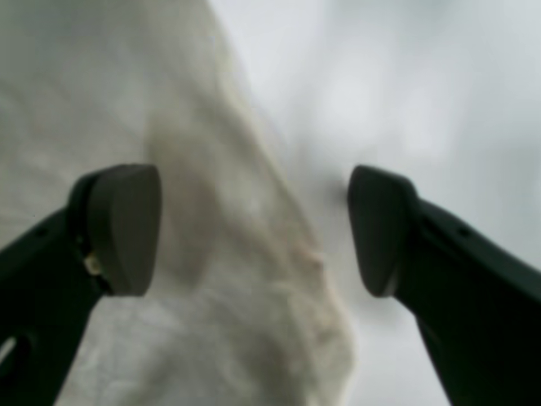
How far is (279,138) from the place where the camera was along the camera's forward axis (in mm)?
126

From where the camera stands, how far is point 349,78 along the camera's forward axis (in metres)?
0.123

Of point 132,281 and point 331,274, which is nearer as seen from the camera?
point 132,281

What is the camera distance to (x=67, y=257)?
67 mm

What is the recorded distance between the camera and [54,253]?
0.207ft

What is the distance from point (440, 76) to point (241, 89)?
0.076 m

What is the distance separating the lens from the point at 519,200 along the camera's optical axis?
0.387 feet

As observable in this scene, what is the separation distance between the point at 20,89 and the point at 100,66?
4.1 centimetres

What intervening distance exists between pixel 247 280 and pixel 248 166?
48 mm

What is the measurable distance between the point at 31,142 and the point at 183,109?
0.074 metres

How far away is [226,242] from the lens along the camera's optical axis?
0.129 m

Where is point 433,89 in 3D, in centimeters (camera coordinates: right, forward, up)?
(6.1, 11.9, 4.3)

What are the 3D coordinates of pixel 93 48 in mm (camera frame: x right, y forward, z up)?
(-77, 130, 67)

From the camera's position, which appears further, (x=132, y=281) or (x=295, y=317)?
(x=295, y=317)

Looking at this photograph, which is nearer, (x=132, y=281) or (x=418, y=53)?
(x=132, y=281)

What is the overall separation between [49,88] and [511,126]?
7.44 inches

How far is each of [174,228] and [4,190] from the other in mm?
87

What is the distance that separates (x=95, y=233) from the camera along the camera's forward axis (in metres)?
0.069

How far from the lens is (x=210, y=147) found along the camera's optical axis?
0.421ft

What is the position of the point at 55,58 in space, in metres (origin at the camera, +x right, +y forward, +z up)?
(-0.096, 0.132, 0.065)

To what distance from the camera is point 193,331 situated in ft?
0.440
